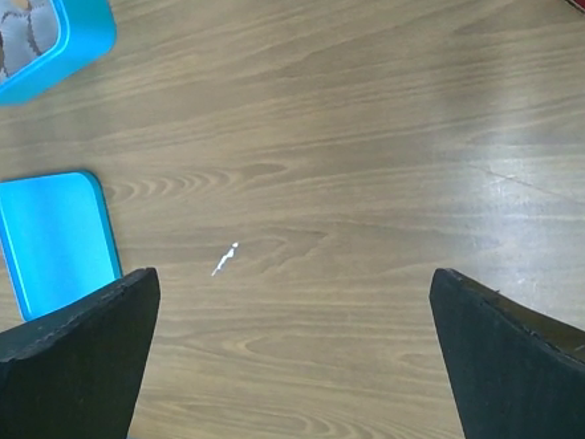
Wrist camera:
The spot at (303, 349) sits 43 centimetres from the camera.
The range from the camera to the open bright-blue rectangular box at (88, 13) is 43 centimetres.
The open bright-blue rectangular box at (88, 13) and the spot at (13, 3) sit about 11 centimetres from each other.
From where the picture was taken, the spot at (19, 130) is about 58 centimetres away.
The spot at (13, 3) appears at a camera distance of 48 centimetres.
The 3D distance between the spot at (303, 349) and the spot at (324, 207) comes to 13 centimetres.
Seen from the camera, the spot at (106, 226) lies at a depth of 53 centimetres.
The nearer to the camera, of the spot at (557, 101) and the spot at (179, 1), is the spot at (557, 101).
